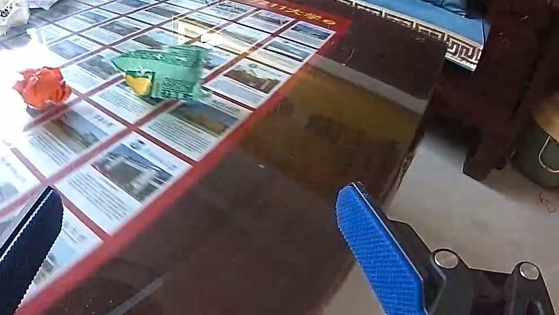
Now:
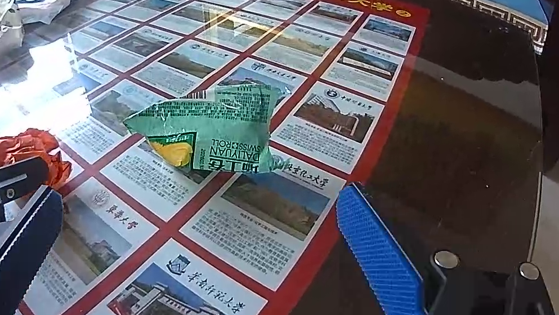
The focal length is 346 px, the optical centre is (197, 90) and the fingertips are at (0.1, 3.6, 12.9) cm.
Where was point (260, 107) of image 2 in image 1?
[196, 58]
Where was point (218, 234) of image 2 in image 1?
[163, 131]
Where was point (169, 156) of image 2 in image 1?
[136, 87]
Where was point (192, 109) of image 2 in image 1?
[154, 55]
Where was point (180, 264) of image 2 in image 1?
[139, 144]
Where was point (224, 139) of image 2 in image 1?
[172, 78]
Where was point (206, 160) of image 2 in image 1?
[160, 90]
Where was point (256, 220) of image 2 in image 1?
[189, 126]
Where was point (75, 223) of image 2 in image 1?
[71, 123]
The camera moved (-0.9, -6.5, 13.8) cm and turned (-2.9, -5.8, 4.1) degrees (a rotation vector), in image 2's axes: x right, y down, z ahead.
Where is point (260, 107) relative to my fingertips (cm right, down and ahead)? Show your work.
In image 1: (196, 58)
Lens distortion: small
With the camera's turn undone = (196, 58) rotated by (2.9, 5.8, -4.1) degrees = (228, 39)
Shift in y = 39 - 107 = -68 px
Pixels from centre = 39 - 90 = -51 px
Depth = (focal length × move down - pixels from centre × move ahead) / shift = (346 × (-6.5) - (-51) × 13.8) / (-68) = (-2249 - (-703.8)) / (-68) = -1545.2 / (-68) = 22.7 cm
Right of the camera = (x - centre x) × depth / focal length = (260 - 197) × 22.7 / 346 = 4.1 cm
Down from the camera = (y - centre y) × depth / focal length = (107 - 90) × 22.7 / 346 = 1.1 cm
Offset = (right, down, depth) - fingertips = (4.1, 1.1, 22.7) - (0.1, 3.6, 12.9) = (4.0, -2.5, 9.8) cm
Between the fingers? no
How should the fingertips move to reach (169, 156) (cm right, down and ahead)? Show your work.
In image 1: (136, 87)
Lens distortion: small
With the camera's turn undone = (136, 87) rotated by (2.9, 5.8, -4.1) degrees = (171, 73)
Shift in y = 73 - 156 = -83 px
Pixels from centre = 73 - 90 = -17 px
Depth = (focal length × move down - pixels from centre × move ahead) / shift = (346 × (-6.5) - (-17) × 13.8) / (-83) = (-2249 - (-234.6)) / (-83) = -2014.4 / (-83) = 24.3 cm
Right of the camera = (x - centre x) × depth / focal length = (169 - 197) × 24.3 / 346 = -2.0 cm
Down from the camera = (y - centre y) × depth / focal length = (156 - 90) × 24.3 / 346 = 4.6 cm
Offset = (right, down, depth) - fingertips = (-2.0, 4.6, 24.3) - (0.1, 3.6, 12.9) = (-2.1, 1.0, 11.4) cm
Between the fingers? no
